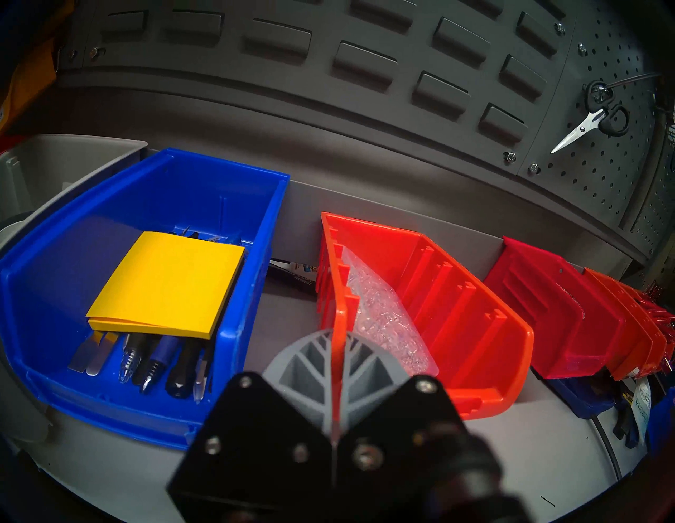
Along the optical axis, pixel [305, 42] is offset behind pixel [126, 372] by 70 mm.
Along the optical axis, pixel [408, 169] is offset behind pixel [359, 86] by 158 mm.
Along the optical axis, pixel [518, 448] is offset behind pixel [120, 371] by 118 mm.
